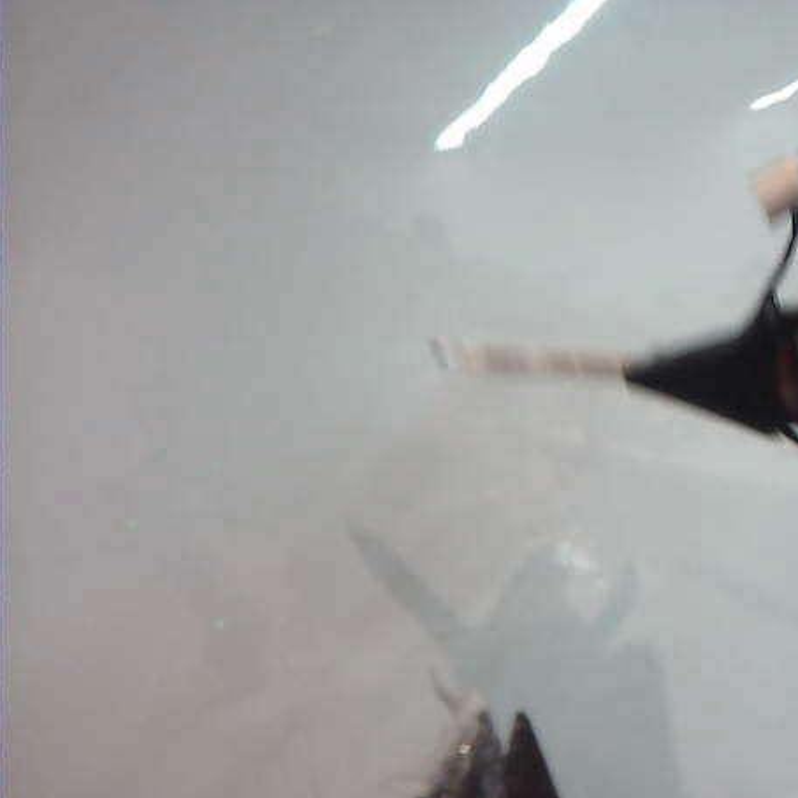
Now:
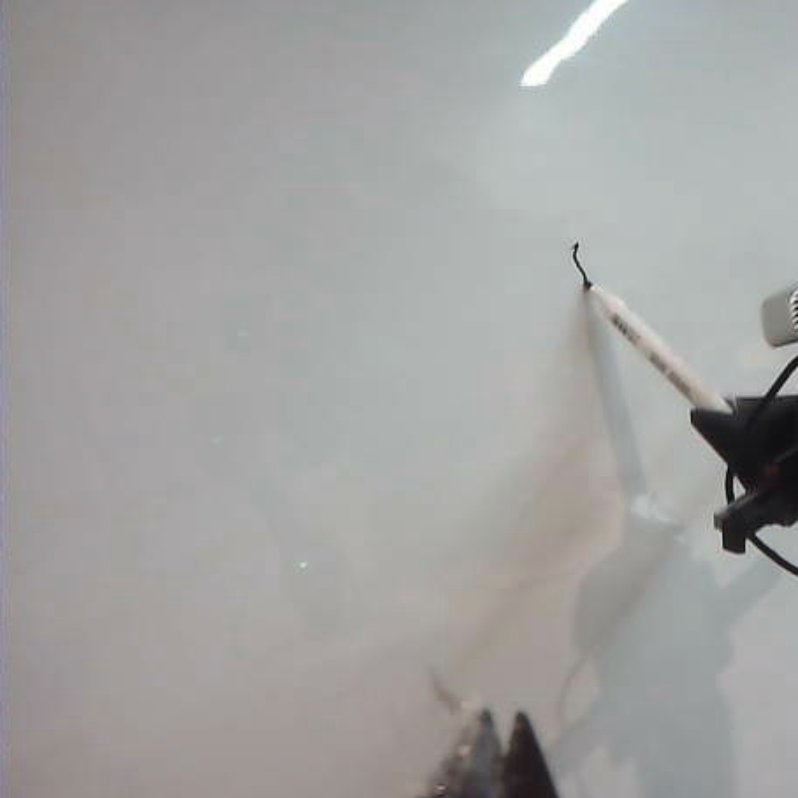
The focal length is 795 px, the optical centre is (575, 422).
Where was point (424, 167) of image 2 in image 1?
[342, 222]
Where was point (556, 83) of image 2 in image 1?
[467, 146]
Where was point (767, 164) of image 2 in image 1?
[662, 224]
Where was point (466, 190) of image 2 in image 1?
[382, 243]
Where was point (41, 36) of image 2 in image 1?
out of view
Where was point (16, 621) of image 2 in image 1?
out of view
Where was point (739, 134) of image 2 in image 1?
[636, 196]
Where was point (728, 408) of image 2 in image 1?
moved
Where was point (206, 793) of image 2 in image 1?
out of view
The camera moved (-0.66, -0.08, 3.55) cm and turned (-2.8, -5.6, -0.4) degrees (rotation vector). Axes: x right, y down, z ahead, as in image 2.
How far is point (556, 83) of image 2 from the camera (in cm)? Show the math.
Match in image 1: (467, 146)
Lens distortion: small
Without the rotation = (467, 146) rotated by (2.8, 5.6, 0.4) degrees = (546, 104)
Disparity in y = 104 - 83 = 21 px
Pixels from centre = 104 - 422 = -318 px
Depth = (focal length × move down - pixels from centre × move ahead) / disparity = (795 × (-0.08) - (-318) × 3.55) / 21 = (-63.6 - (-1128.9)) / 21 = 1065.3 / 21 = 50.7 cm
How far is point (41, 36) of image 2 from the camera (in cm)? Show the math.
Match in image 1: out of view, so can't triangulate
Depth by eye ≈ 42.3 cm
